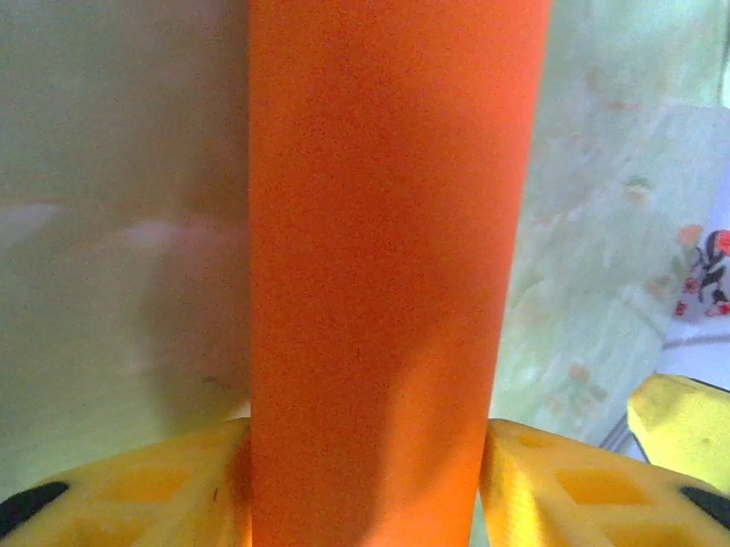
The spot at pixel (617, 366) is further than the spot at pixel (396, 498) by how much? No need to be exact. Reply in plain English.

Measured from the camera, the spot at pixel (617, 366) sits behind the spot at pixel (396, 498) by 305 mm.

Estimate the extra distance from the camera to the spot at pixel (509, 358) compared with the spot at pixel (331, 451). No need to be exact. Reply in plain English.

Taking the spot at pixel (331, 451) as the reference, the spot at pixel (509, 358) is farther away by 129 mm.

How far is the spot at pixel (230, 70) away from the spot at pixel (121, 325)? No need to be exact. Reply in plain English.

A straight line from the spot at pixel (230, 70) to the spot at pixel (121, 325) would be 45 mm long.

If I'm looking through this camera, how far away is the spot at pixel (39, 399)? No need to be exact. Reply in plain English.

In this image, the depth of the spot at pixel (39, 399) is roughly 67 mm.

Camera-to-spot at pixel (121, 325) range? No need to be exact. Reply in plain English.

The depth of the spot at pixel (121, 325) is 72 mm.

